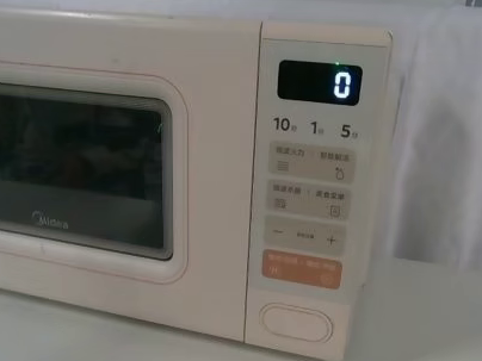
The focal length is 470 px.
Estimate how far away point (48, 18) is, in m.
0.320
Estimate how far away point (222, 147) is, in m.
0.325
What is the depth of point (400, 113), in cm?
60.8
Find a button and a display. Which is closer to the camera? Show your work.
Button: at (295, 322), depth ≈ 36.0 cm
Display: at (319, 82), depth ≈ 29.3 cm
Comparison: 29.3 < 36.0
Closer to the camera: display
